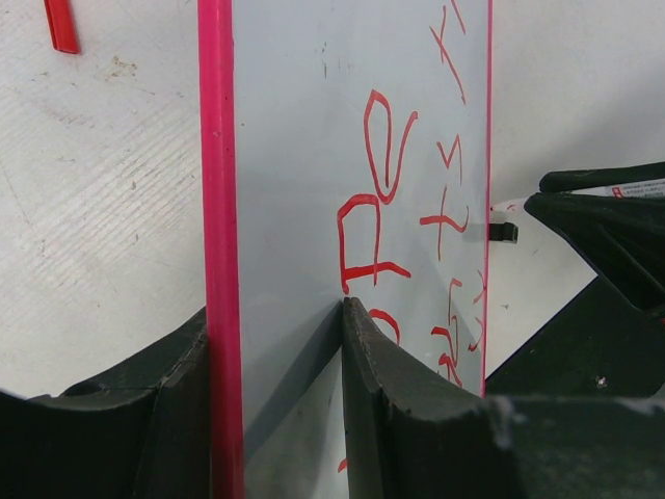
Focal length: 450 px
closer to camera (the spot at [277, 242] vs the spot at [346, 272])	The spot at [277, 242].
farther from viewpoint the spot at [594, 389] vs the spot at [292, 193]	The spot at [594, 389].
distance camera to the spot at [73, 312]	28.1 centimetres.
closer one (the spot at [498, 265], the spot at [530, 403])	The spot at [530, 403].
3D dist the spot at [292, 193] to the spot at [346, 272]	3.9 centimetres.
